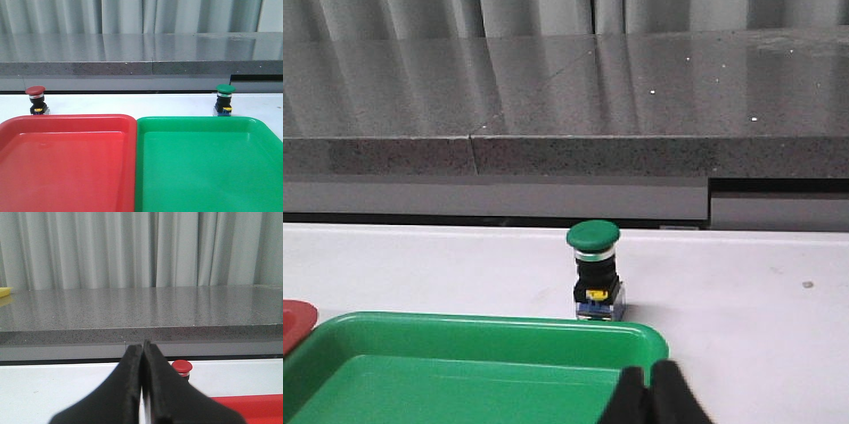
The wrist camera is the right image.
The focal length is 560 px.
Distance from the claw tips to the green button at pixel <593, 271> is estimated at 28 cm.
